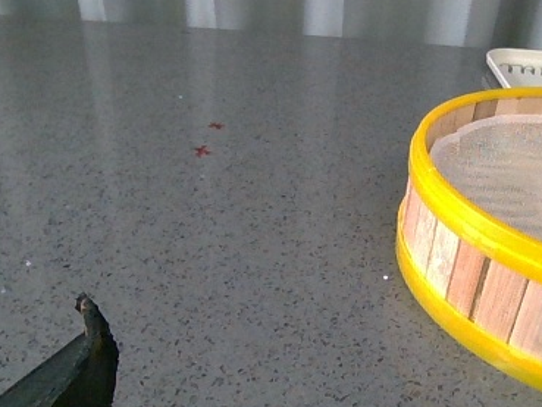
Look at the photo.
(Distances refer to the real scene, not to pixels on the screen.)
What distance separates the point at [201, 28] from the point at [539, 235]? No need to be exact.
59 cm

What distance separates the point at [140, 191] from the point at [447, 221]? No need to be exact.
21 cm

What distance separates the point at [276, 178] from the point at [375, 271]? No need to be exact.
12 cm

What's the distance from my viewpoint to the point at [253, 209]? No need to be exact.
37 cm

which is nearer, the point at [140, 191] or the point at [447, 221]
The point at [447, 221]

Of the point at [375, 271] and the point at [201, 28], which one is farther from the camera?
The point at [201, 28]

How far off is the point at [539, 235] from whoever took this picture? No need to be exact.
30 cm

